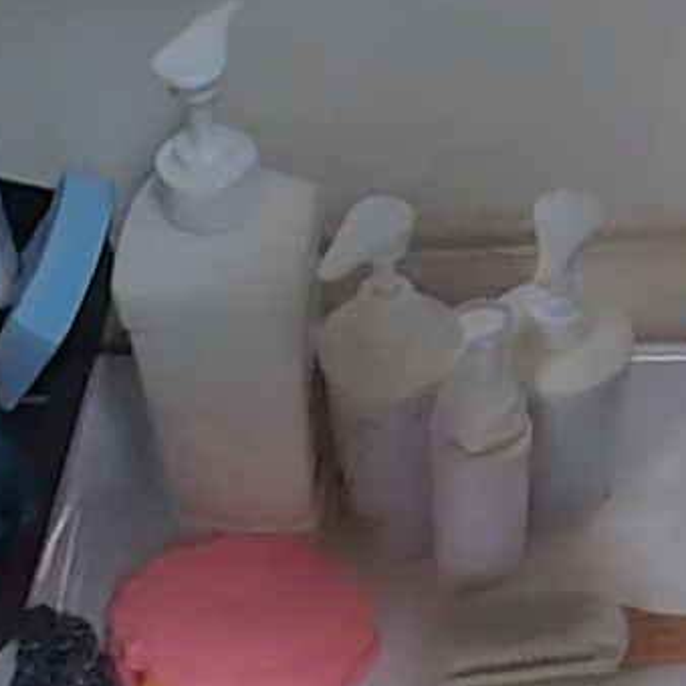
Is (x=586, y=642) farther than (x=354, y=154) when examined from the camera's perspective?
No

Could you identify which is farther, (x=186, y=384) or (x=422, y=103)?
(x=422, y=103)

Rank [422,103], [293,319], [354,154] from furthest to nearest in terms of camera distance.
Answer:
[354,154], [422,103], [293,319]

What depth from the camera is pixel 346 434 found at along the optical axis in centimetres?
55.3

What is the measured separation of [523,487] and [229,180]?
187 millimetres

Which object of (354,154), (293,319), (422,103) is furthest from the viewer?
(354,154)

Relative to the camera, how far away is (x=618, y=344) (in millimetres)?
521

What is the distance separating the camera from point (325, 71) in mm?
569

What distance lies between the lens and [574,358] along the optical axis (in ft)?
1.696

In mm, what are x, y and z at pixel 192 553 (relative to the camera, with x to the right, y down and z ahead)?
(-70, 99, 544)

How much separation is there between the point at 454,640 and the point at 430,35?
27.4 centimetres

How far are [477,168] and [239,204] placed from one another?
0.644 feet

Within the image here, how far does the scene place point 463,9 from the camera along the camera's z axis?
0.470 m

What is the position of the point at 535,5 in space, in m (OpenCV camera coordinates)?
(0.074, -0.130, 0.456)

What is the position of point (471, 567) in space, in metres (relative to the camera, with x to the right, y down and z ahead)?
(0.061, 0.107, 0.556)

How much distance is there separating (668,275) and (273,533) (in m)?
0.251

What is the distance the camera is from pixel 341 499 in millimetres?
585

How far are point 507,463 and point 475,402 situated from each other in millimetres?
37

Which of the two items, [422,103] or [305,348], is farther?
[422,103]

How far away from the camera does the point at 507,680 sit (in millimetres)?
539

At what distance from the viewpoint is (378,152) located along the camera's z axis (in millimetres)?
626

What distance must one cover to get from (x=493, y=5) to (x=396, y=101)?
0.396 feet

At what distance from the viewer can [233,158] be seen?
46.1 centimetres
